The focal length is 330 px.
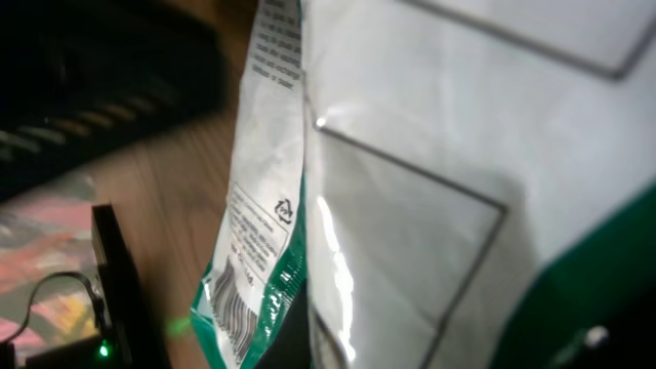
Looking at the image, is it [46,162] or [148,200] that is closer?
[46,162]

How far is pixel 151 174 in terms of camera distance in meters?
0.261

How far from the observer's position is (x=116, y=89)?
76 millimetres

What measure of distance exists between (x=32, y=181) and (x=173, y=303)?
0.198 m

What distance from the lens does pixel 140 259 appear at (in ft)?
1.038

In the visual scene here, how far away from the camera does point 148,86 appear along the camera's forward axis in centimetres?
7.7

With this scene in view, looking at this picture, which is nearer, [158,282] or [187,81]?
[187,81]

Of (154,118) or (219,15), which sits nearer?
(154,118)

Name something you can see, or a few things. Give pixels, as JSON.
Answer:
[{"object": "barcode", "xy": [231, 315]}, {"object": "packet", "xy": [431, 205]}]

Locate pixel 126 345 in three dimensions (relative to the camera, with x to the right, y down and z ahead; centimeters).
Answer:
(-17.1, 14.0, 28.4)

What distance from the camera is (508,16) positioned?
6.1 cm

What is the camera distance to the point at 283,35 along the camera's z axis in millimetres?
112

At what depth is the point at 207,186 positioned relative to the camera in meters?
0.176

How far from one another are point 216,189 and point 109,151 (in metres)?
0.091

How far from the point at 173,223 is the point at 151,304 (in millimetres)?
125

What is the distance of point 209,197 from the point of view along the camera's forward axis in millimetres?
176

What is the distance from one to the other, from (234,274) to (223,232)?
0.77 inches

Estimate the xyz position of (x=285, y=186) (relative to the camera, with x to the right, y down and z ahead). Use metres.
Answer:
(-0.014, 0.001, 0.115)
